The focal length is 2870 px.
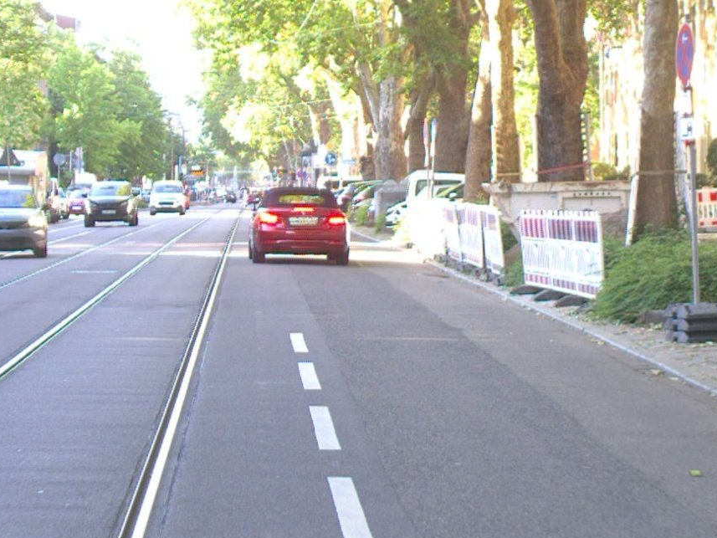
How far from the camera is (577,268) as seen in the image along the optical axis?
3679cm

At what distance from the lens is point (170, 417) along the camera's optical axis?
700 inches

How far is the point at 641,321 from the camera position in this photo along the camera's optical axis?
2975 cm

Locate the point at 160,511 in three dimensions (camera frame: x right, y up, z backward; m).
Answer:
(-0.92, -1.12, -13.28)

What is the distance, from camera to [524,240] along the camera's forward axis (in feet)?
140

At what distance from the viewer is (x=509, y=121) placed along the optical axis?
2929 inches

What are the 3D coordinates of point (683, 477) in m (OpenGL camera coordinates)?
(1.70, -1.08, -15.08)

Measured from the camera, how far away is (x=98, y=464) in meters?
14.9

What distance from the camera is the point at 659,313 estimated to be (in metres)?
29.5

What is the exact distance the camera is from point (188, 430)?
665 inches

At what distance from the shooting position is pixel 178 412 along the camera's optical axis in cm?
1822
